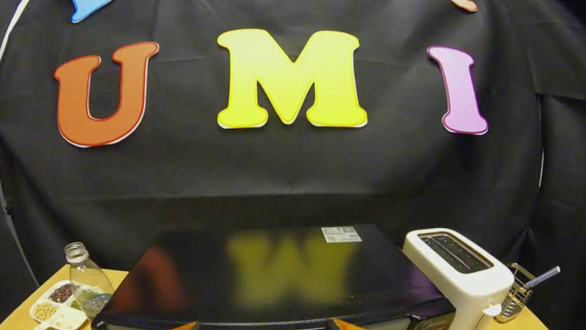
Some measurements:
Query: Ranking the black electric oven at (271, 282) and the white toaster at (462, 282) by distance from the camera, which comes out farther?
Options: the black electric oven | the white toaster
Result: the white toaster
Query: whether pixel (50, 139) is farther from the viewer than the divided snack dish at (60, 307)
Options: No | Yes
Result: Yes
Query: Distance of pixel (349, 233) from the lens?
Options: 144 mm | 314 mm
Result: 314 mm
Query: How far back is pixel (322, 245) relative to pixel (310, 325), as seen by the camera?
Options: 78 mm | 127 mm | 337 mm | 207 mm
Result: 127 mm
